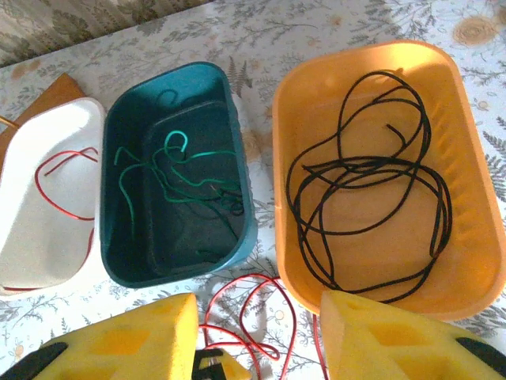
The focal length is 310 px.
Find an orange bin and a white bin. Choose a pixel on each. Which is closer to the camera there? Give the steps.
Orange bin: at (474, 198), depth ≈ 23.9 cm
White bin: at (32, 237), depth ≈ 39.7 cm
Depths: 23.9 < 39.7
Closer to the camera: orange bin
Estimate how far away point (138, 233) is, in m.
0.365
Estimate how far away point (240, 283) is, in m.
0.324
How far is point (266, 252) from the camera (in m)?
0.326
